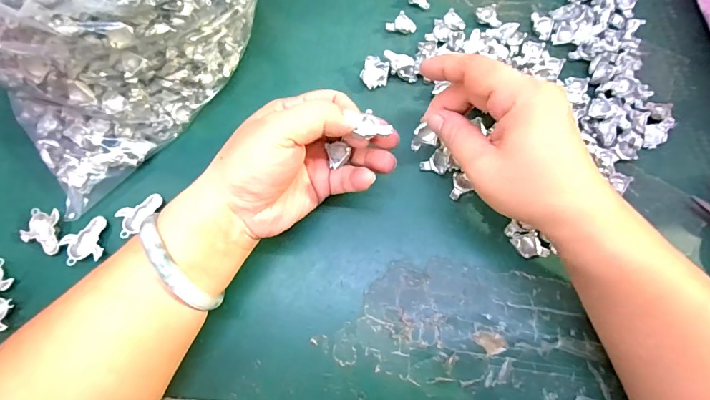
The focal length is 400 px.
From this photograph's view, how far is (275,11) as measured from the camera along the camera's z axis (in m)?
0.35

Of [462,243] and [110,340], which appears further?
[462,243]

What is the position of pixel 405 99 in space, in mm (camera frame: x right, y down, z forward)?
(40, -80, 317)

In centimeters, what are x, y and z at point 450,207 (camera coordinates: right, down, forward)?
(6.9, 0.6, 29.0)

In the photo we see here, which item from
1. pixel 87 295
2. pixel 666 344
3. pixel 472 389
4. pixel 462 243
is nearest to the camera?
pixel 666 344

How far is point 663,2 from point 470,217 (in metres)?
0.25

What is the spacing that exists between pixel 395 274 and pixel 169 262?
0.14 m

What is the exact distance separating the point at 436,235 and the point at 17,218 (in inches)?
12.07

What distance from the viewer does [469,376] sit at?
260 mm

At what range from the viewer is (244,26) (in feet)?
1.01

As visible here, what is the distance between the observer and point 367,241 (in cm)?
28.8

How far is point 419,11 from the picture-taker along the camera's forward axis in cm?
33.7

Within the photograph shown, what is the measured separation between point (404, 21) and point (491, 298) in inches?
8.95

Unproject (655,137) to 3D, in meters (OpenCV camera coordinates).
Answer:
(0.220, -0.046, 0.293)

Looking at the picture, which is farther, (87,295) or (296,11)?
(296,11)

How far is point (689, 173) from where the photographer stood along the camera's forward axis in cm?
29.2

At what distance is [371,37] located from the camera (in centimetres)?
33.6

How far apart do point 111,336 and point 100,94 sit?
0.16m

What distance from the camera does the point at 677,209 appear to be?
0.29 metres

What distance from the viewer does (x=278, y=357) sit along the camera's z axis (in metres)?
0.27

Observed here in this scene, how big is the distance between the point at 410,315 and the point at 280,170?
0.434 ft

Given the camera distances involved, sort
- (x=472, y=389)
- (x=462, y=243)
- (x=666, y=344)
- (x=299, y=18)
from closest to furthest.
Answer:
(x=666, y=344), (x=472, y=389), (x=462, y=243), (x=299, y=18)

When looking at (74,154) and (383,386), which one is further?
(74,154)
